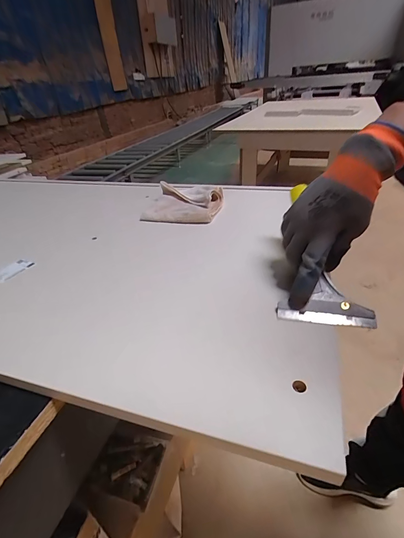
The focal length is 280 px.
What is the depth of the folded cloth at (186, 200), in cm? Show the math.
Edge pixels: (151, 203), (221, 208)
Physical size ≈ 14.7 cm
Size in pixels = sqrt((221 - 151)^2 + (208 - 203)^2) = 70 px
Distance from the camera = focal length * physical size / size in pixels = 280 * 14.7 / 70 = 58.8 cm
